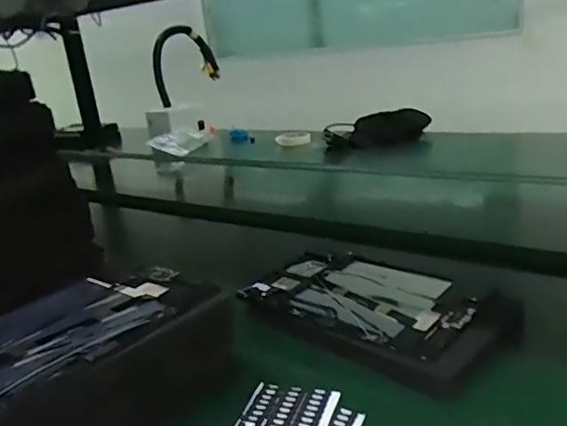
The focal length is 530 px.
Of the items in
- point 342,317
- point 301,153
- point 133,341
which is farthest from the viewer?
point 301,153

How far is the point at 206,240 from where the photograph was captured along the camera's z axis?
192.5 centimetres

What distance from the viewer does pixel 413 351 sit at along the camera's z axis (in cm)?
47.0

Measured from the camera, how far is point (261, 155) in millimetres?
1620

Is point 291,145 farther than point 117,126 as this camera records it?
No

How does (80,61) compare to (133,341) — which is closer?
(133,341)

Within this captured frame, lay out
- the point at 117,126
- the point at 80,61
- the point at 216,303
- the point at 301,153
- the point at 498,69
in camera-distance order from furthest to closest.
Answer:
the point at 498,69, the point at 117,126, the point at 80,61, the point at 301,153, the point at 216,303

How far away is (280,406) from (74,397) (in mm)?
160

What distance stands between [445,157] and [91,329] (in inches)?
47.97

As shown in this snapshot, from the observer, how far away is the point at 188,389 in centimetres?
43.4

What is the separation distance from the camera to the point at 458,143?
4.711 ft

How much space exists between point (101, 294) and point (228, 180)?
1435mm

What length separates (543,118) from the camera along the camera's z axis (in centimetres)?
251.8

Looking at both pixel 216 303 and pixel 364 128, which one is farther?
pixel 364 128

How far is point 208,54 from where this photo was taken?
1875 millimetres

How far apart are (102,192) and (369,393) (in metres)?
1.593

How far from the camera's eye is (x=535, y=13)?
7.089ft

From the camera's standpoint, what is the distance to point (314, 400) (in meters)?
0.432

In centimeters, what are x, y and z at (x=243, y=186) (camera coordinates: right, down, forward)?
(-14.5, -9.5, 193.2)

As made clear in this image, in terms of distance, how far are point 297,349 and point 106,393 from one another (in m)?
0.195

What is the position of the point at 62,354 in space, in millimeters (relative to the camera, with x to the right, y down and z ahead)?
(-163, 104, 393)

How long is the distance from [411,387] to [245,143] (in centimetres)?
129.2

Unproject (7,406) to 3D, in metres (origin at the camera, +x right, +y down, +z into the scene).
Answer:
(-0.174, 0.122, 0.335)
